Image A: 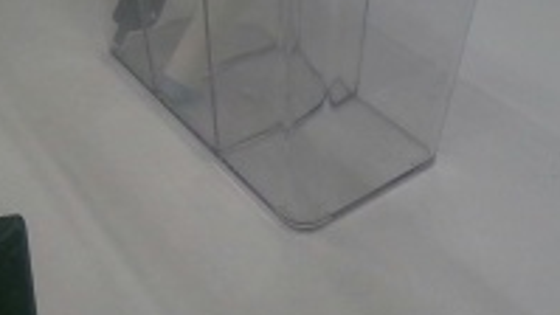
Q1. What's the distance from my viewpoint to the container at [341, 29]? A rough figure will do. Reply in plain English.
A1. Looks like 14 centimeters.

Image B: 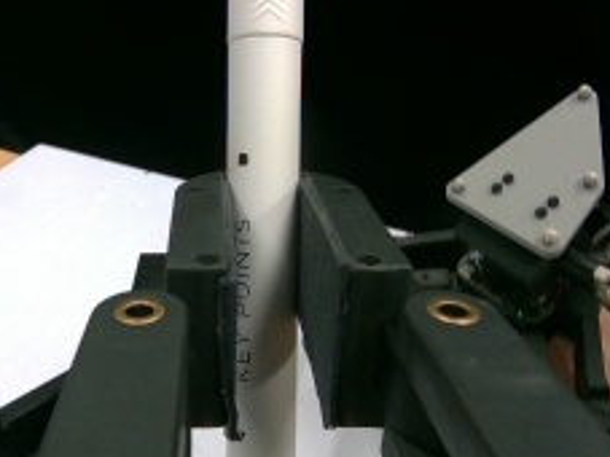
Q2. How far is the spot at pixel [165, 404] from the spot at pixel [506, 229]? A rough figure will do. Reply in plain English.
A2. Best guess: 22 centimeters.

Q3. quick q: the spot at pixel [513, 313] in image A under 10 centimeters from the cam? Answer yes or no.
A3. No.

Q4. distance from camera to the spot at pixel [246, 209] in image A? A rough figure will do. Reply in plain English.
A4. Roughly 18 centimeters from the viewpoint.

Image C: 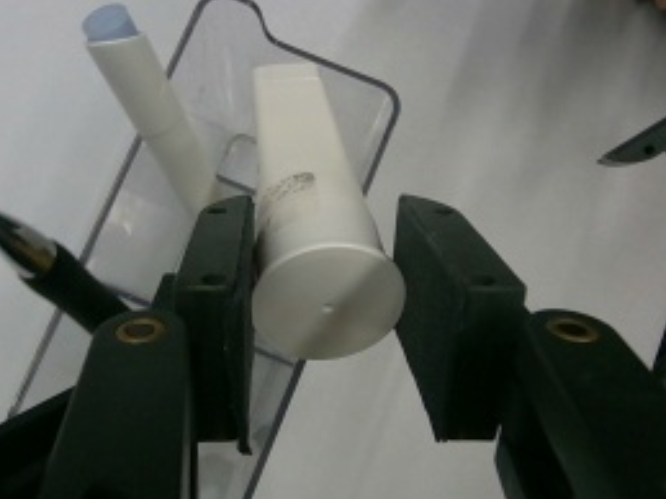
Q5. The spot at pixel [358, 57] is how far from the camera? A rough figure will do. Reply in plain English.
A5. Roughly 26 centimeters from the viewpoint.

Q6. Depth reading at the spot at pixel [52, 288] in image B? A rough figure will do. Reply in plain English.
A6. 39 centimeters, roughly.

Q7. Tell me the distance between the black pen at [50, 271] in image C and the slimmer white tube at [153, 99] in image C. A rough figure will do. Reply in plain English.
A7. 4 centimeters or so.

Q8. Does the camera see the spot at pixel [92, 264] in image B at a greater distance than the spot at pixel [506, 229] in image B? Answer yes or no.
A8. Yes.

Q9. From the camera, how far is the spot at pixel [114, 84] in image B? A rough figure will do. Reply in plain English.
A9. The spot at pixel [114, 84] in image B sits about 102 centimeters away.

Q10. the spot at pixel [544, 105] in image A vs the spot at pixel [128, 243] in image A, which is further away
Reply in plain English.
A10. The spot at pixel [544, 105] in image A is further away.

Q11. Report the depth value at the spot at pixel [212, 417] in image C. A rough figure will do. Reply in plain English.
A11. 8 centimeters.

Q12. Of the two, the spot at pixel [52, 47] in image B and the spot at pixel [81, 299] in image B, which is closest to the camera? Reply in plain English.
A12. The spot at pixel [81, 299] in image B is the nearer one.

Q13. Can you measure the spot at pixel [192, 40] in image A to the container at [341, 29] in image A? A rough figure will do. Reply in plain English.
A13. Around 5 centimeters, point to point.

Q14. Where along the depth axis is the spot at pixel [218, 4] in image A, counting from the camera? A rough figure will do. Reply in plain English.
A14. About 16 centimeters from the camera.

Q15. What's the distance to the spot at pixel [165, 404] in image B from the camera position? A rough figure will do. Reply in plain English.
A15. Maybe 6 centimeters.

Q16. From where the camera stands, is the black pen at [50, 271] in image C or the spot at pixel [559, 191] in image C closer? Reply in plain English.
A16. Pretty sure it's the black pen at [50, 271] in image C.

